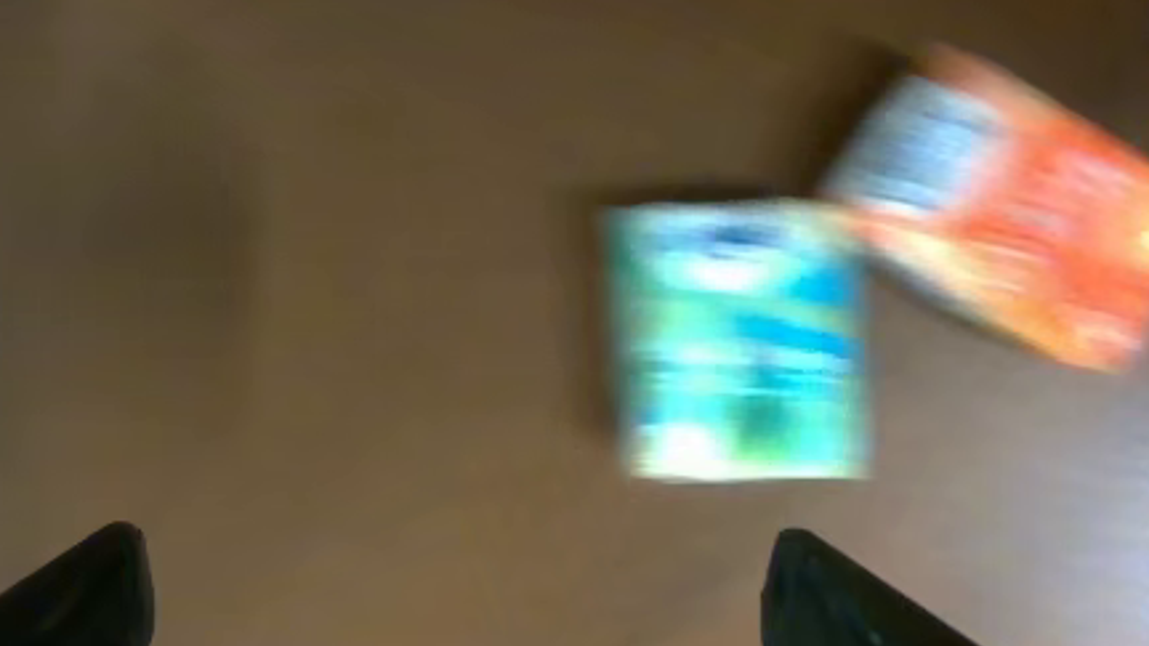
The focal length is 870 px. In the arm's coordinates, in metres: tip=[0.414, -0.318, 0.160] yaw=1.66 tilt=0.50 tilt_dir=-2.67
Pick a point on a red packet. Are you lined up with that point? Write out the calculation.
Red packet: at (1041, 229)
Where the gripper would land: (568, 390)
Gap right in the picture ≈ 0.125 m
Gap up in the picture ≈ 0.046 m
Picture right, in the arm's axes = (cos(yaw), sin(yaw)) = (cos(1.66), sin(1.66)) = (-0.089, 0.996)
Picture up, in the arm's axes = (-sin(yaw), cos(yaw)) = (-0.996, -0.089)
Move = gap right × picture right + gap up × picture up = 0.125 × (-0.089, 0.996) + 0.046 × (-0.996, -0.089) = (-0.057, 0.120) m
Target = tip + move = (0.414, -0.318) + (-0.057, 0.120) = (0.357, -0.198) m
Length of the move = √((-0.057)² + 0.120²) = 0.133 m
Lined up (within 0.02 m)? 0.133 ≥ 0.02, so no
